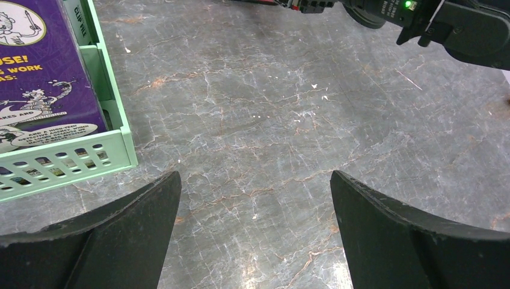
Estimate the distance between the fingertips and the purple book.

5.2 inches

